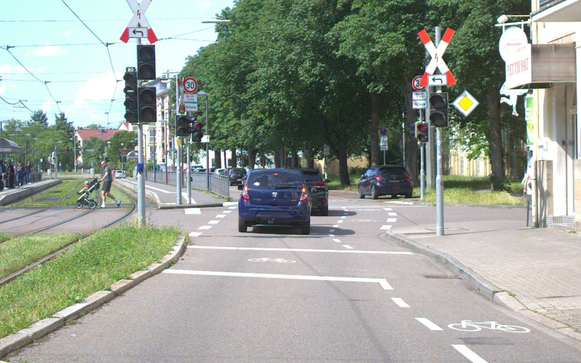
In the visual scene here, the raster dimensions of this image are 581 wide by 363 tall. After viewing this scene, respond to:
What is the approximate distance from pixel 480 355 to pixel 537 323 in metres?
2.63

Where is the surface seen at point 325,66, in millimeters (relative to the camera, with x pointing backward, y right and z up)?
(-56918, 1691, 5512)

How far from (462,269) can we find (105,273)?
615cm

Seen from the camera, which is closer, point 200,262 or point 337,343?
point 337,343

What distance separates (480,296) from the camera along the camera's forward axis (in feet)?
48.4

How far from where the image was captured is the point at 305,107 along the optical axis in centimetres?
6726

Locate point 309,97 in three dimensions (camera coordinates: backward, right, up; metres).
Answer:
(-66.27, 1.09, 4.71)

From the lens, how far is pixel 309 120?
237ft

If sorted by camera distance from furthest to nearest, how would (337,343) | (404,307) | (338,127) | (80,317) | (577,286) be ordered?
1. (338,127)
2. (577,286)
3. (404,307)
4. (80,317)
5. (337,343)

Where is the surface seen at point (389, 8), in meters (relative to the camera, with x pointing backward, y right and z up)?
(-45.27, 3.81, 6.61)

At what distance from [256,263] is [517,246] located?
538cm

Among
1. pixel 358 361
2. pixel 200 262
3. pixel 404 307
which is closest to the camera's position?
pixel 358 361

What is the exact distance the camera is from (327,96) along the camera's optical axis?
221 ft

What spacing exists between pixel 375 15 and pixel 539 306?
33256 mm

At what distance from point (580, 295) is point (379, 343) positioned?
4.77 m

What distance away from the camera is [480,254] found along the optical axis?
2012cm

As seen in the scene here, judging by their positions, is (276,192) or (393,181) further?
(393,181)

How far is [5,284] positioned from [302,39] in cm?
4103

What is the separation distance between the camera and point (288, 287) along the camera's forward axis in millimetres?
14822

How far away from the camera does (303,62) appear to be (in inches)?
2265

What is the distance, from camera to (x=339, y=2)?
2166 inches

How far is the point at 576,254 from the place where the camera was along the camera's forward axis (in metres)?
18.9

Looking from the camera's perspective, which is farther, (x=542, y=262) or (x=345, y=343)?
(x=542, y=262)
